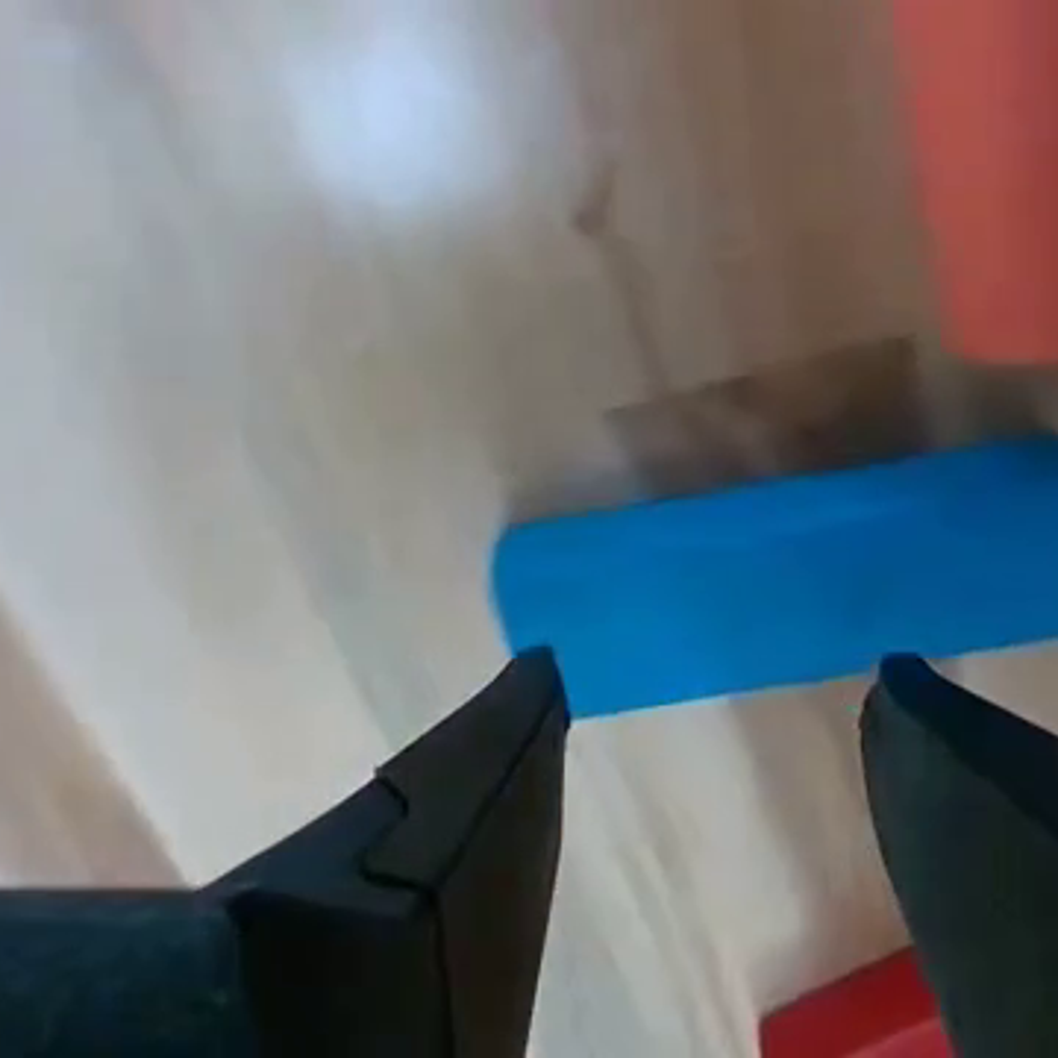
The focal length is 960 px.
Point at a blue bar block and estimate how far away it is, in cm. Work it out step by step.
Pixel: (759, 586)
Opposite edges: (785, 481), (820, 681)
Size in pixels = √((820 - 785)² + (681 - 481)²) = 203 px
Actual size ≈ 2.7 cm
Depth = focal length · actual size / size in pixels = 960 · 2.7 / 203 = 12.8 cm
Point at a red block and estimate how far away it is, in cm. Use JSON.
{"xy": [868, 1015], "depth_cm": 16.6}
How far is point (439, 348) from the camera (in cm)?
11.8
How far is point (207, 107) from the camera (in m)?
0.104
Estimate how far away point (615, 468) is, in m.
0.126
